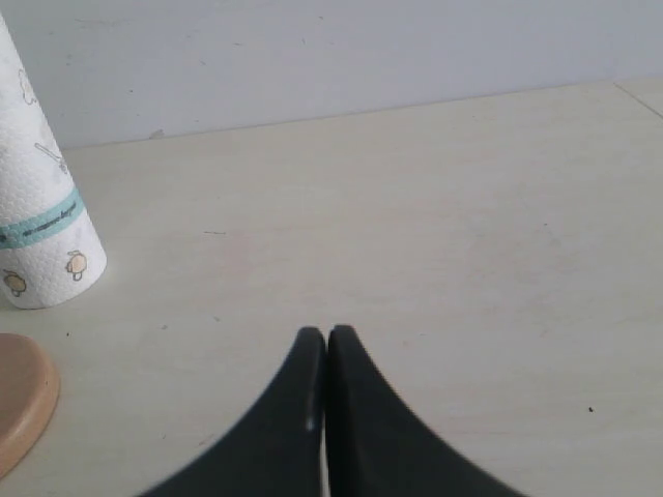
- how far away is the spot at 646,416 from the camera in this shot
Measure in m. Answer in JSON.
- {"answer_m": 0.280}
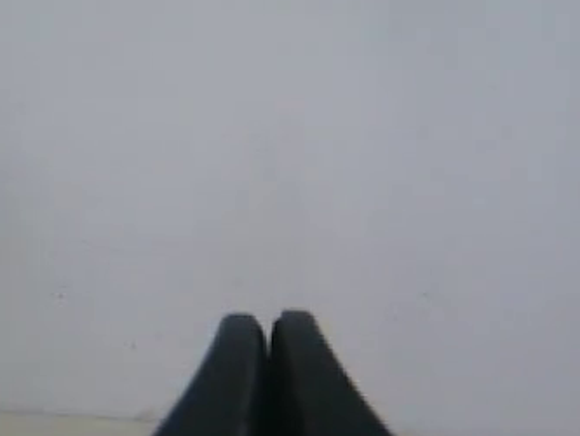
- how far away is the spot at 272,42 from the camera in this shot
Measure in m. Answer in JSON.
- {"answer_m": 0.665}
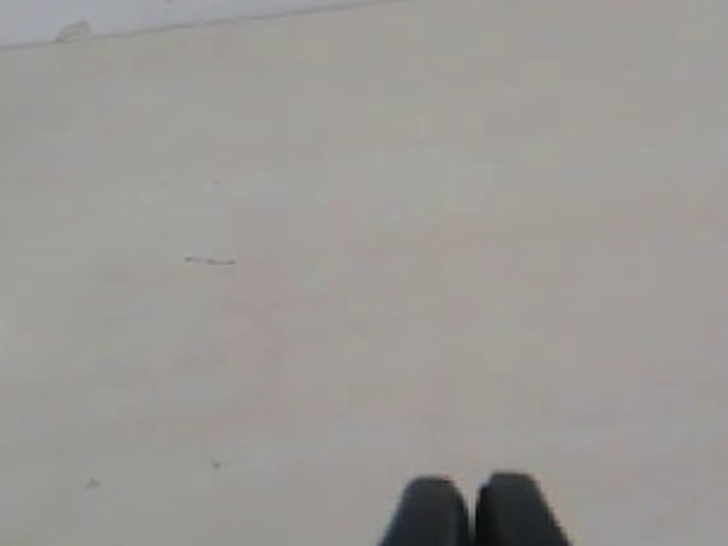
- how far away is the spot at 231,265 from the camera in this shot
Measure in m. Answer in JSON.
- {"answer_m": 0.481}
